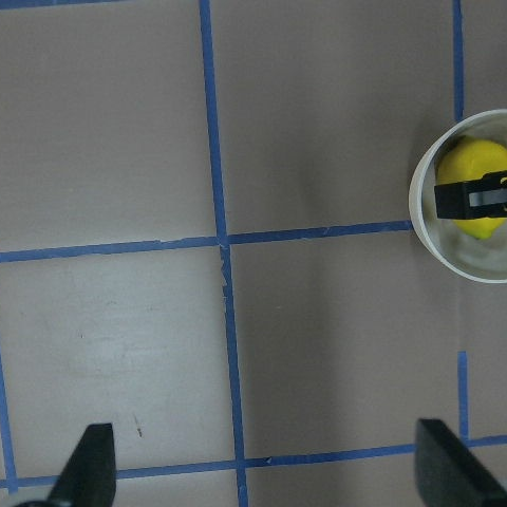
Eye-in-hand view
the lemon horizontal side vs hand: right
TCP to the lemon along tool axis (inches): 12
